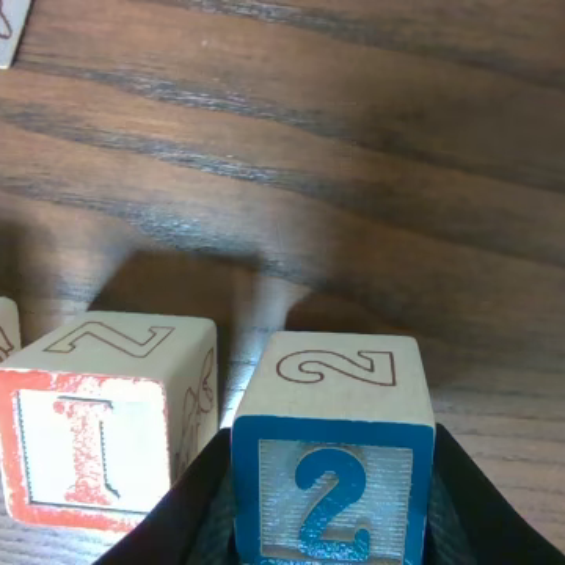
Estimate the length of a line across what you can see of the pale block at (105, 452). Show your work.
Physical size ~ 4.1 cm
Edge pixels: (105, 313), (105, 529)
Size in pixels = 529 - 313 = 216 px
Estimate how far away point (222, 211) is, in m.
0.102
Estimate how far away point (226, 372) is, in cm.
11.1
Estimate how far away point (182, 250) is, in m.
0.105
